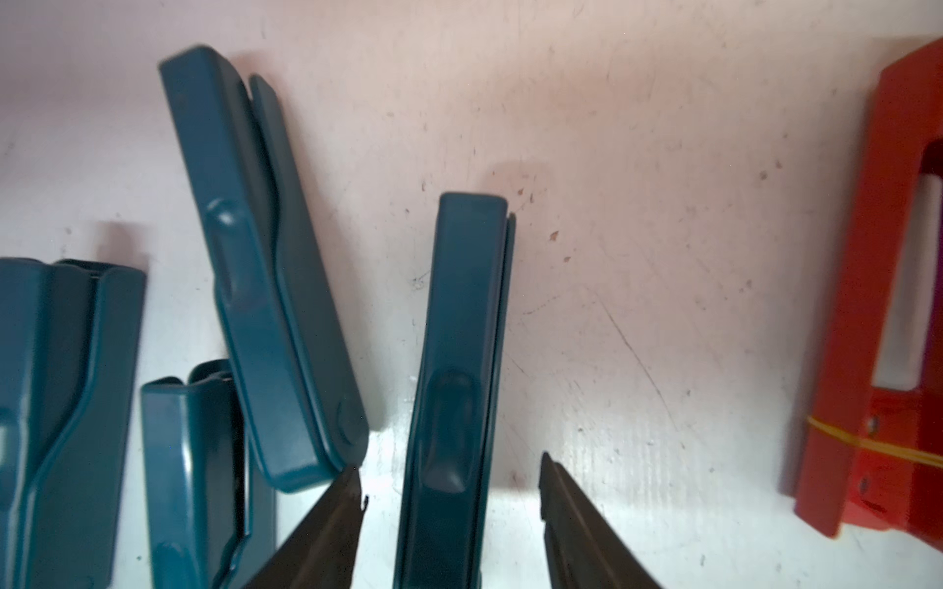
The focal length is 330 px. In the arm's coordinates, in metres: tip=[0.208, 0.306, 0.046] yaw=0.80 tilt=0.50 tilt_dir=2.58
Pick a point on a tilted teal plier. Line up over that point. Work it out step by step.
Tilted teal plier: pixel (265, 265)
Going straight down, the gripper lands at: (464, 470)
Error right in the image: about -0.066 m
Error up in the image: about 0.060 m
Image right, in the arm's axes = (cos(yaw), sin(yaw)) = (cos(0.80), sin(0.80)) = (0.697, 0.717)
Image up, in the arm's axes = (-sin(yaw), cos(yaw)) = (-0.717, 0.697)
Move = error right * image right + error up * image up = -0.066 * (0.697, 0.717) + 0.060 * (-0.717, 0.697) = (-0.089, -0.006) m
Target = tip + move = (0.208, 0.306) + (-0.089, -0.006) = (0.119, 0.300) m
Distance to move = sqrt((-0.089)^2 + (-0.006)^2) = 0.089 m
Lined up already (within 0.02 m)? 0.089 >= 0.02, so no
